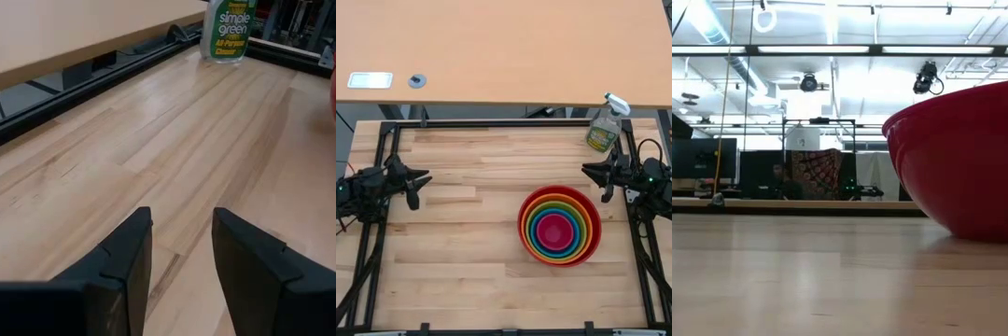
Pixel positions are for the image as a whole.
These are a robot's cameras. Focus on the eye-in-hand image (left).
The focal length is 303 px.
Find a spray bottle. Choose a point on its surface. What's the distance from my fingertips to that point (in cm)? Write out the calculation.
Where the fingertips would meet: at (189, 224), depth ≈ 11.0 cm
Spray bottle: at (226, 34), depth ≈ 61.8 cm
Forward = object depth − fingertip depth = 61.8 − 11.0 = 50.8 cm
Right of the fingertips ≈ 12.4 cm
Down from the fingertips ≈ -30.1 cm
Total distance = √(forward² + right² + down²) = √(50.8² + 12.4² + (-30.1)²) = 60.3 cm
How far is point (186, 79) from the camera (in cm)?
56.5
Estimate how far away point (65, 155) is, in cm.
35.8
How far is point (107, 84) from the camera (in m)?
0.503
